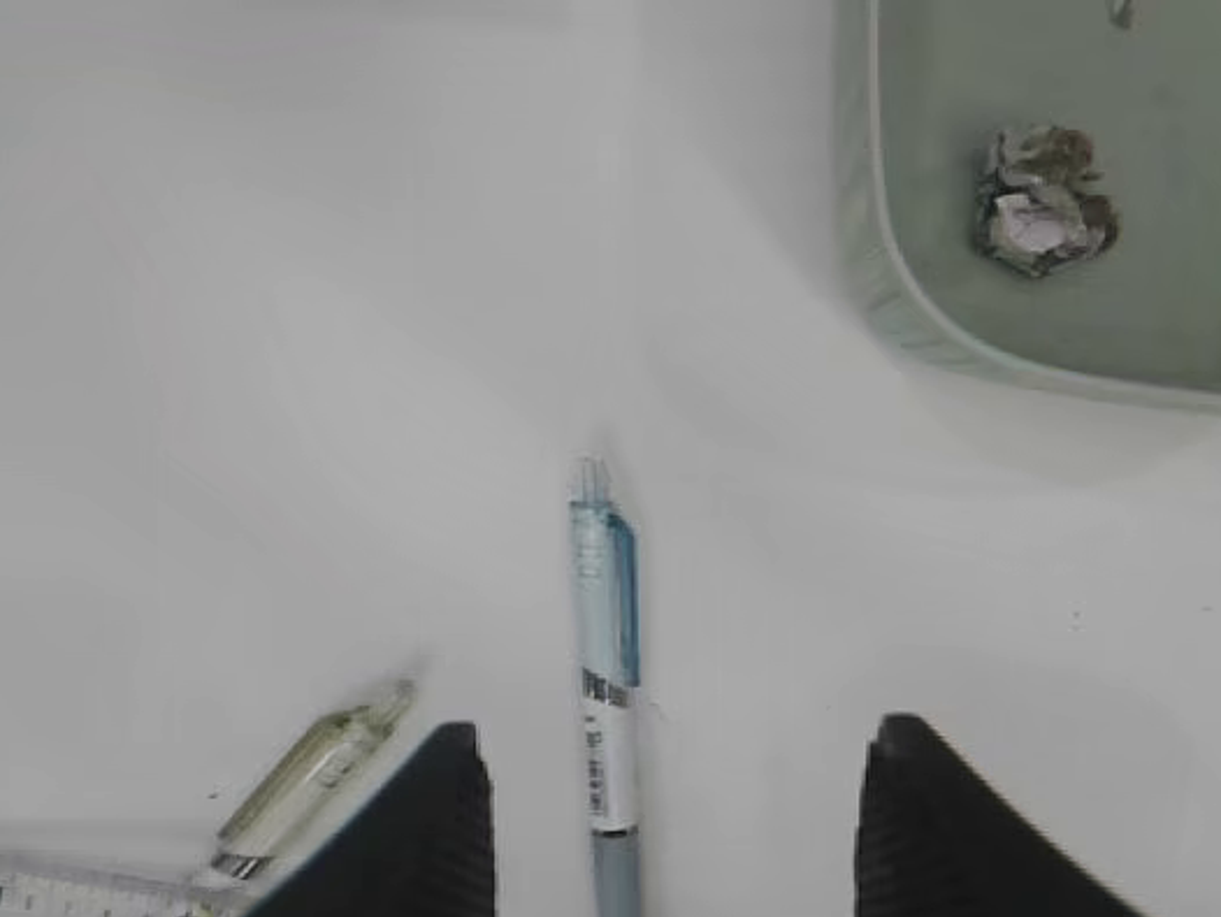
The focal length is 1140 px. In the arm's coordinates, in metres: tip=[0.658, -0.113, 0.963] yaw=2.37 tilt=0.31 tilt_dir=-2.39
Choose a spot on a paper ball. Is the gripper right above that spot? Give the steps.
Paper ball: pixel (1043, 200)
Where the gripper would land: (647, 533)
Offset right in the picture ≈ 0.094 m
Offset up in the picture ≈ 0.081 m
Picture right, in the arm's axes = (cos(yaw), sin(yaw)) = (cos(2.37), sin(2.37)) = (-0.717, 0.697)
Picture up, in the arm's axes = (-sin(yaw), cos(yaw)) = (-0.697, -0.717)
Move = offset right * picture right + offset up * picture up = 0.094 * (-0.717, 0.697) + 0.081 * (-0.697, -0.717) = (-0.124, 0.007) m
Target = tip + move = (0.658, -0.113) + (-0.124, 0.007) = (0.534, -0.106) m
Length of the move = sqrt((-0.124)^2 + 0.007^2) = 0.124 m
Lined up (within 0.02 m)? 0.124 >= 0.02, so no
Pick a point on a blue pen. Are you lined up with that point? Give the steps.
Blue pen: pixel (604, 732)
Where the gripper would land: (647, 533)
Offset right in the picture ≈ -0.011 m
Offset up in the picture ≈ -0.049 m
Picture right, in the arm's axes = (cos(yaw), sin(yaw)) = (cos(2.37), sin(2.37)) = (-0.717, 0.697)
Picture up, in the arm's axes = (-sin(yaw), cos(yaw)) = (-0.697, -0.717)
Move = offset right * picture right + offset up * picture up = -0.011 * (-0.717, 0.697) + (-0.049) * (-0.697, -0.717) = (0.042, 0.027) m
Target = tip + move = (0.658, -0.113) + (0.042, 0.027) = (0.700, -0.086) m
Length of the move = sqrt(0.042^2 + 0.027^2) = 0.050 m
Lined up (within 0.02 m)? 0.050 >= 0.02, so no
